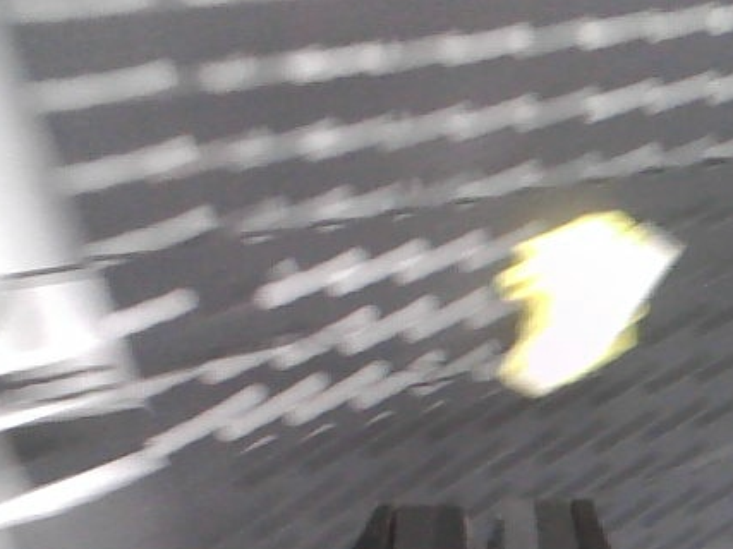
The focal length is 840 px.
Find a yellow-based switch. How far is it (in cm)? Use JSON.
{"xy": [582, 278], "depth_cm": 23.3}
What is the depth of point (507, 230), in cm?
22.3
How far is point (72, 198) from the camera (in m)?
0.188
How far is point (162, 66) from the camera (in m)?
0.186
